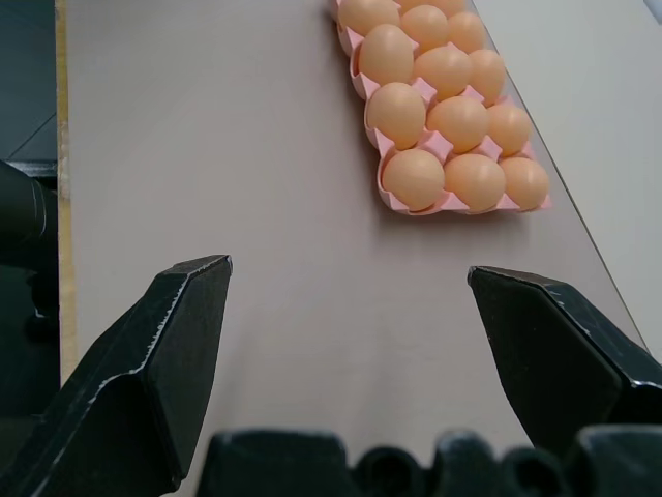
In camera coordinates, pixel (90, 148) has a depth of 22.2 centimetres.
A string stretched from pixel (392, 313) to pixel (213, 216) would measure 11.4 centimetres.
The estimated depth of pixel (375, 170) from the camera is 28.8 centimetres.
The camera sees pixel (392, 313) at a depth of 23.3 centimetres.
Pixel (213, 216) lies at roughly 22.8 centimetres from the camera.
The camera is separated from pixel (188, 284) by 7.2 centimetres.
